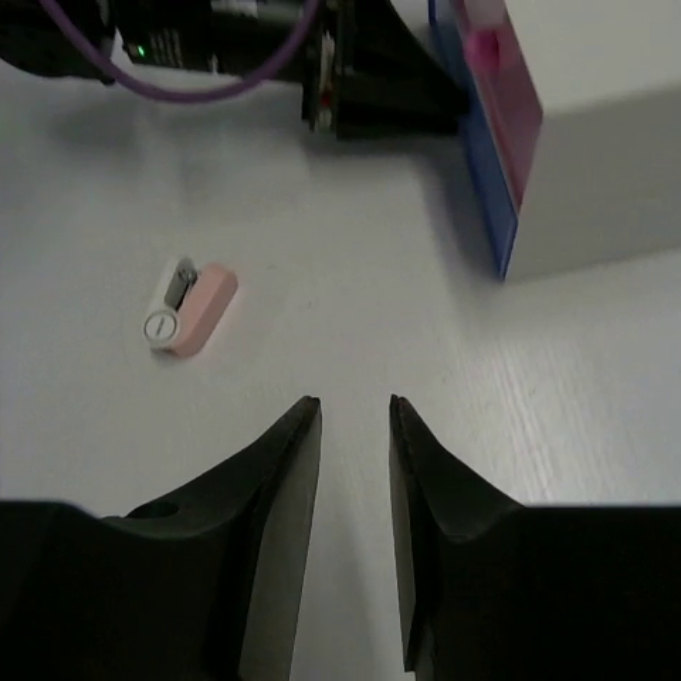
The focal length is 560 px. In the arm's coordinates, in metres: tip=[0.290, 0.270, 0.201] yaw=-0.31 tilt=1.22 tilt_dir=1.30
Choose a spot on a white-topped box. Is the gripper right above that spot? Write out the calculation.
White-topped box: at (634, 126)
Spot straight below the gripper: (396, 482)
Gap right in the picture ≈ 0.105 m
Gap up in the picture ≈ 0.123 m
Picture right, in the arm's axes = (cos(yaw), sin(yaw)) = (cos(-0.31), sin(-0.31)) = (0.952, -0.305)
Picture up, in the arm's axes = (-sin(yaw), cos(yaw)) = (0.305, 0.952)
Move = gap right × picture right + gap up × picture up = 0.105 × (0.952, -0.305) + 0.123 × (0.305, 0.952) = (0.137, 0.085) m
New position = tip + move = (0.290, 0.270) + (0.137, 0.085) = (0.427, 0.355) m
Distance to move = √(0.137² + 0.085²) = 0.161 m
Lined up (within 0.02 m)? 0.161 ≥ 0.02, so no
